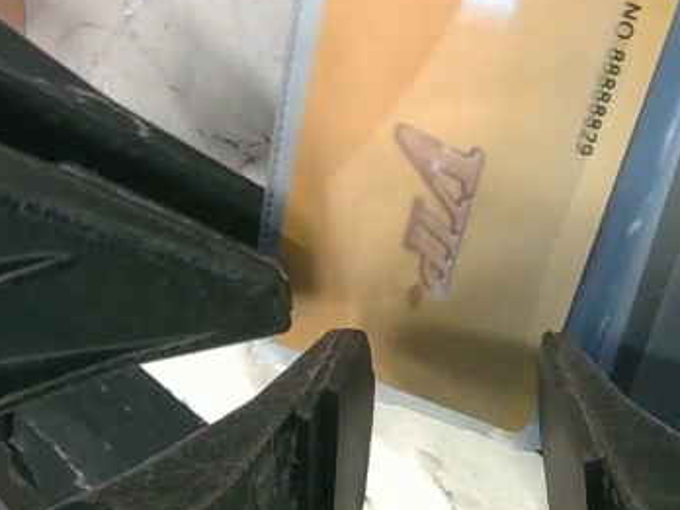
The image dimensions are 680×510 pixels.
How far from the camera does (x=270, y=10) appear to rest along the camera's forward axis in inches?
7.67

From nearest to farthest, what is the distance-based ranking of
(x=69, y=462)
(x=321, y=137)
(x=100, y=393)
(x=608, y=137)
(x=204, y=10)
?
(x=608, y=137)
(x=321, y=137)
(x=204, y=10)
(x=100, y=393)
(x=69, y=462)

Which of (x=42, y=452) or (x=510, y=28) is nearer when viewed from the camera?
(x=510, y=28)

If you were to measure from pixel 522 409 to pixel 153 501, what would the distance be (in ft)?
0.282

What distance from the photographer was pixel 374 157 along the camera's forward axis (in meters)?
0.144

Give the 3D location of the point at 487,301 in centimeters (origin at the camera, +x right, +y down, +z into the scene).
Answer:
(2.6, 0.8, 14.5)

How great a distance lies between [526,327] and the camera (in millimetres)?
143

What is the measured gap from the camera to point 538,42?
0.125 metres

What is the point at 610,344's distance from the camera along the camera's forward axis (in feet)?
0.443

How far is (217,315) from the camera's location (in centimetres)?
14.8

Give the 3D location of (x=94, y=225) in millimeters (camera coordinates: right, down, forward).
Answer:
(-36, -5, 136)

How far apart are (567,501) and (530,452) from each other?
0.073 m

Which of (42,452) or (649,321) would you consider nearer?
(649,321)

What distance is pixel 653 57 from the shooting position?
0.384ft

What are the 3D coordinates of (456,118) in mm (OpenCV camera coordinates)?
(19, -22, 135)

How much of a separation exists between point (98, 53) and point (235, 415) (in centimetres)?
17.2

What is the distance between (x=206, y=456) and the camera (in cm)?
9.4

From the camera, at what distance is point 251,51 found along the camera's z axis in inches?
7.99

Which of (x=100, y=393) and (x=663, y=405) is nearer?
(x=663, y=405)

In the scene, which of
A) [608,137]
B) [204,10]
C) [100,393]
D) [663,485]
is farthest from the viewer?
[100,393]

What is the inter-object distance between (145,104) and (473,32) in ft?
0.436

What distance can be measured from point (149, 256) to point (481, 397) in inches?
2.45
